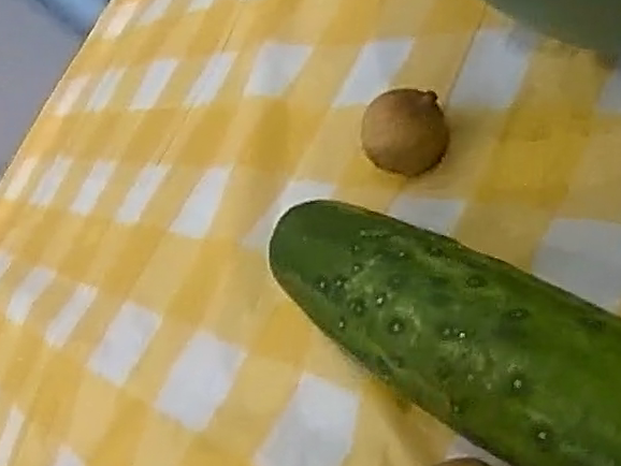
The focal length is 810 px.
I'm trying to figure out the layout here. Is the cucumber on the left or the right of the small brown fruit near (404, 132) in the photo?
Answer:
Right
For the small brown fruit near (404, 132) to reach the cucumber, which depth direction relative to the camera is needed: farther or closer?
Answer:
Closer
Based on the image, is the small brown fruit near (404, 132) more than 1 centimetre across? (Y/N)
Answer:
Y
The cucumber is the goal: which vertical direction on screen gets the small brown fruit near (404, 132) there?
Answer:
Down
